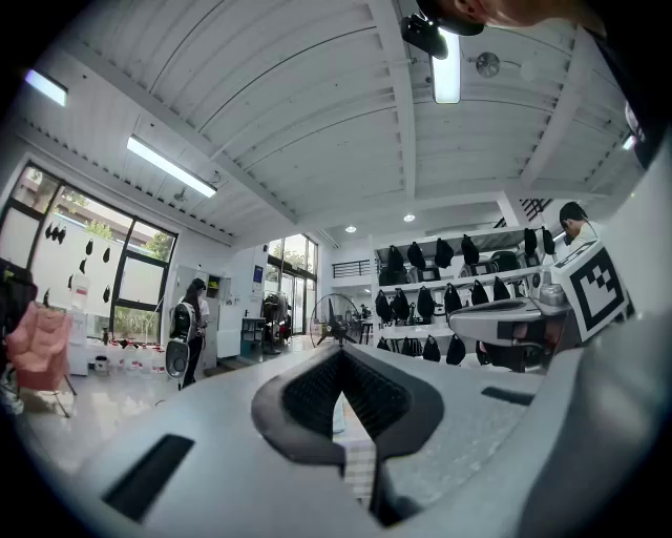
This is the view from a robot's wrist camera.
Question: Please verify whether the lens is less than 4.6 metres from the surface at [281, 349]. Format: JSON
Answer: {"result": true}

Question: From where this photo was taken, how far away is the surface at [250, 346], in m? Format: JSON
Answer: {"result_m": 3.29}

Question: What's the camera's distance to the surface at [426, 162], in m? Format: JSON
Answer: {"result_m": 1.67}

Question: Give an estimate of the distance between the surface at [244, 318] and the surface at [281, 349]. (in m) Format: JSON
Answer: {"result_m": 1.24}

Question: Depth ordering question: the surface at [332, 121] in front of the surface at [364, 181] relative to the camera? Format: JSON
Answer: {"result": true}

Question: depth of the surface at [244, 318]
(in m) Format: JSON
Answer: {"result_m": 3.31}

Question: Give the depth of the surface at [384, 199] relative to the camera. (in m) Format: JSON
Answer: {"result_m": 2.28}

